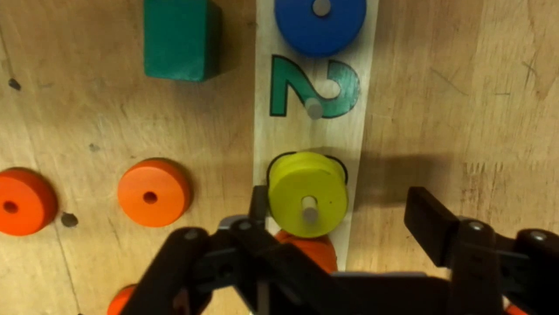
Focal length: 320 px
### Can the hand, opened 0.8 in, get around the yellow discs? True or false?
false

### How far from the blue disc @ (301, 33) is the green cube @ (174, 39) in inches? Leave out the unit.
2.0

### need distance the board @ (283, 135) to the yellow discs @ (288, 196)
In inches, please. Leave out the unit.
1.4

